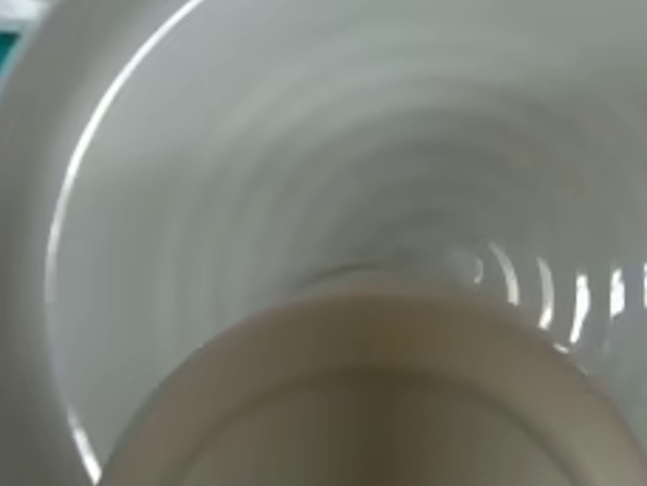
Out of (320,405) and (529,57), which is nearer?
(320,405)

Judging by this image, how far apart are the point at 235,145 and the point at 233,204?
1.2 cm

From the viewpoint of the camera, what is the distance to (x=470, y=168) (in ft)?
0.617

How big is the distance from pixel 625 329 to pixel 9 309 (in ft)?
0.403

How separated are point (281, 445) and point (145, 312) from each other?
0.370 feet

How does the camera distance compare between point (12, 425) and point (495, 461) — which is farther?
point (12, 425)

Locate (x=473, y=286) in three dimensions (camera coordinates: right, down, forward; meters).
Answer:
(0.031, 0.009, 0.188)

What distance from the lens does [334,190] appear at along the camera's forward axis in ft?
0.625

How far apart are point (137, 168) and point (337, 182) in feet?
0.136

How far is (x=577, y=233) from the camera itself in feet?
0.609

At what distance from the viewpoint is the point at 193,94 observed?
0.191m

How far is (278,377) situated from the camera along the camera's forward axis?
0.084m

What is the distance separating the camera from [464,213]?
188mm

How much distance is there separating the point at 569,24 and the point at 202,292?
94mm

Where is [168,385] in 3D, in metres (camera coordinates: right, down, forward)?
(-0.015, 0.014, 0.089)

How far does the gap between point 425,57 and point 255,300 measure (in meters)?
0.061

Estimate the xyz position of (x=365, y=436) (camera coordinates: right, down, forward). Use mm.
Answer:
(4, 17, 82)

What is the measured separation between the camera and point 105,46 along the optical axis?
187mm

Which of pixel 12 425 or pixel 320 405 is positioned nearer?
pixel 320 405

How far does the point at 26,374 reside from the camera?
18.4cm

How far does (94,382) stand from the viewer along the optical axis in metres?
0.188
